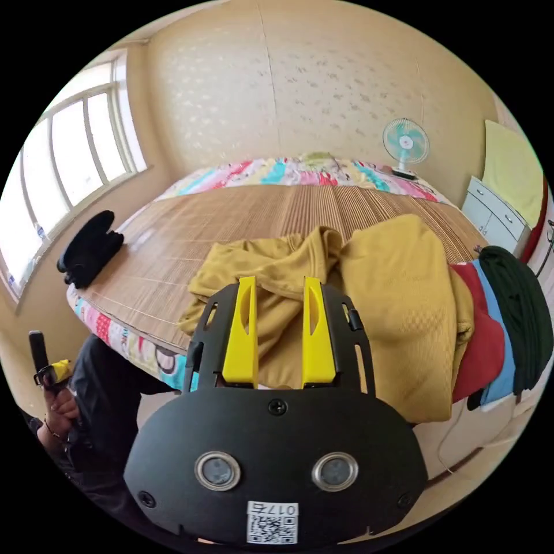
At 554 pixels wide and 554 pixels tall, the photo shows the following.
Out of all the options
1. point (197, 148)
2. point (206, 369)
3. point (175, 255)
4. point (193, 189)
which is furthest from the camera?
point (197, 148)

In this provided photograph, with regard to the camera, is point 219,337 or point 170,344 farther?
point 170,344

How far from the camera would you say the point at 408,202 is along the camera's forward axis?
543 millimetres

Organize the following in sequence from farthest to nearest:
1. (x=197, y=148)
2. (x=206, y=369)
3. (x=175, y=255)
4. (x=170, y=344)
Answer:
(x=197, y=148) → (x=175, y=255) → (x=170, y=344) → (x=206, y=369)

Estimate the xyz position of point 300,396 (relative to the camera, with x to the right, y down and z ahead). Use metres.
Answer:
(0.008, 0.039, 0.047)

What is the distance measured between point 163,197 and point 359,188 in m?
1.296

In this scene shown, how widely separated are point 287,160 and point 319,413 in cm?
149.7

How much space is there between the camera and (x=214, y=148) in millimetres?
1171

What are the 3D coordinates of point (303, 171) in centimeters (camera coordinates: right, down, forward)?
(16.6, -71.0, 88.2)

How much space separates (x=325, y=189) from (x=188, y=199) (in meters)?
0.714

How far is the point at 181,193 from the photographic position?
87.7 cm

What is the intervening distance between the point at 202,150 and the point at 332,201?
1.526 metres

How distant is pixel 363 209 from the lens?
0.486m

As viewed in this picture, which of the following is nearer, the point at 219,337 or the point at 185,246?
the point at 219,337

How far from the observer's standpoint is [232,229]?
46.6 centimetres

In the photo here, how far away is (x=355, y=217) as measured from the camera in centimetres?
44.7

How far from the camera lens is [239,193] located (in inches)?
27.12

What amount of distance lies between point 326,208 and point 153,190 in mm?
1760

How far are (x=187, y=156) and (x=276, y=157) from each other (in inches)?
37.80

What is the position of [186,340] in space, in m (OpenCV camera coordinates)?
(-0.156, 0.098, 0.244)

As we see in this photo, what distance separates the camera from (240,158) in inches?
48.56

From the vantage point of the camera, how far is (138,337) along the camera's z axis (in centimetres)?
25.0

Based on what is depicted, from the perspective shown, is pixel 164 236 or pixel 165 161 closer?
pixel 164 236
